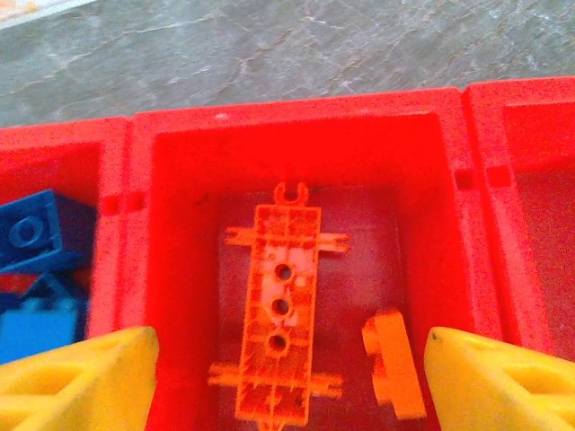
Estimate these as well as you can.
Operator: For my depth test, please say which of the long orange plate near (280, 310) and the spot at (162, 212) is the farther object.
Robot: the long orange plate near (280, 310)
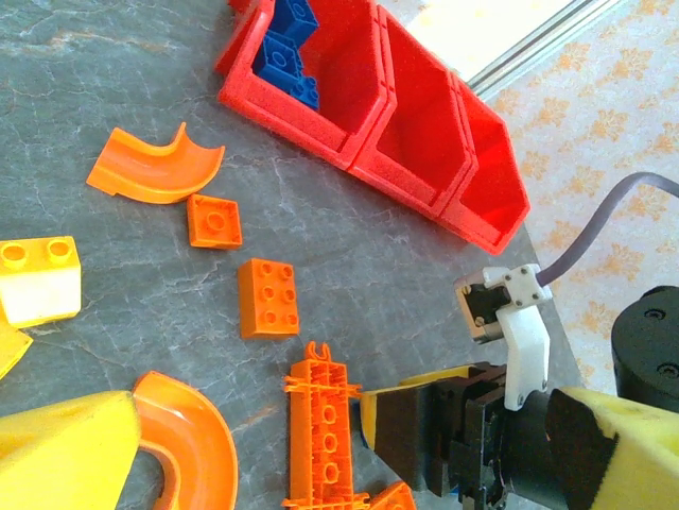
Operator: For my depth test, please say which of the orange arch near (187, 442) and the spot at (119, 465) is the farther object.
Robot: the orange arch near (187, 442)
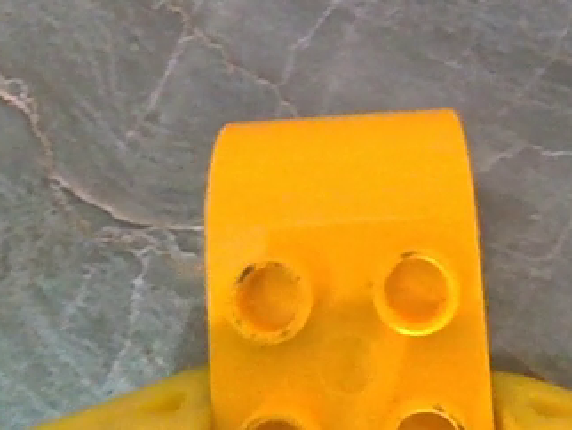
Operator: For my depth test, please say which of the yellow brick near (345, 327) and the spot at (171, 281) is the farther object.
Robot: the spot at (171, 281)
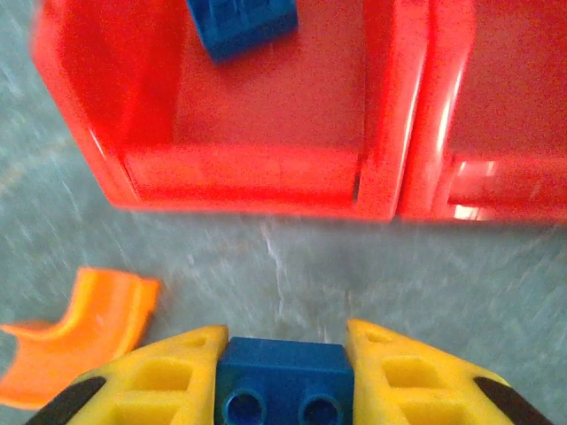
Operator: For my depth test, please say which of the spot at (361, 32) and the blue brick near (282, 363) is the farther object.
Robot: the spot at (361, 32)
